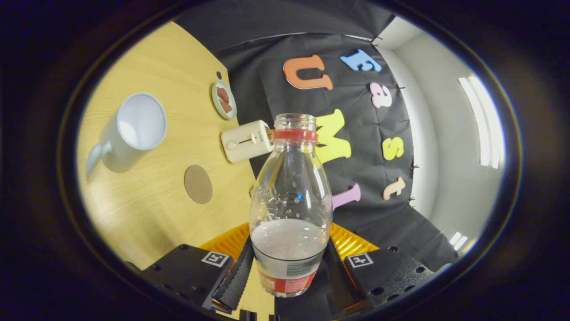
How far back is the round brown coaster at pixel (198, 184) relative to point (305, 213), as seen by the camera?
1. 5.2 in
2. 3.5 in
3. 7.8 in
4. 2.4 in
3. 7.8 in

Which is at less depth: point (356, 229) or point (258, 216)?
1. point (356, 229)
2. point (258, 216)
2. point (258, 216)

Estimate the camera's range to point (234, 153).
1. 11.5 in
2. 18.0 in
2. 18.0 in

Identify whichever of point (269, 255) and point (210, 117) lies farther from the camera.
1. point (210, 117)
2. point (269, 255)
1. point (210, 117)

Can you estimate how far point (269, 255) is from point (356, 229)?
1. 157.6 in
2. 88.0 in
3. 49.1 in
3. 49.1 in

